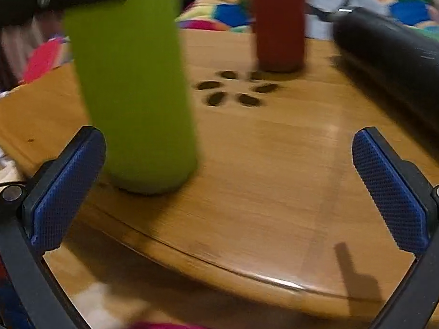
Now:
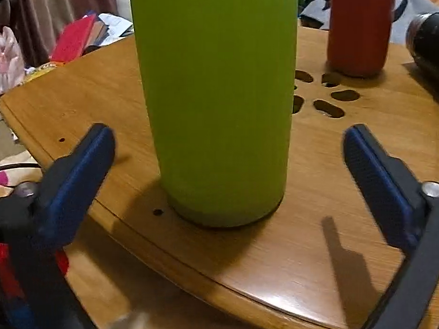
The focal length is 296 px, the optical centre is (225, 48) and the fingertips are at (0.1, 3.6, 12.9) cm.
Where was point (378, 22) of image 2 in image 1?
[295, 22]
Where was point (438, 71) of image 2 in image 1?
[356, 60]
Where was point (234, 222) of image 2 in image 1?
[159, 188]
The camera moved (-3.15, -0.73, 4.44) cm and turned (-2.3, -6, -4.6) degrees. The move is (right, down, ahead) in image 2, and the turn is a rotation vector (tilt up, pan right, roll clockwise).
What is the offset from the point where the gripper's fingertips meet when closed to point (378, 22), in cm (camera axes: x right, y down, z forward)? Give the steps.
Same point in image 1: (295, 22)
Lens distortion: too large to triangulate
Depth: about 22.4 cm
Right of the camera: about 12.8 cm
Down from the camera: about -2.2 cm
From the fingertips = (right, down, depth) - fingertips = (12.8, -2.2, 22.4) - (0.1, 3.6, 12.9) = (12.7, -5.8, 9.5) cm
Between the fingers? no
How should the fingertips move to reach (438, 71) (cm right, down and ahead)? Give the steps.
Same point in image 1: (356, 60)
Lens distortion: too large to triangulate
Depth: about 20.6 cm
Right of the camera: about 18.3 cm
Down from the camera: about 2.0 cm
From the fingertips = (right, down, depth) - fingertips = (18.3, 2.0, 20.6) - (0.1, 3.6, 12.9) = (18.2, -1.6, 7.7) cm
Between the fingers? no
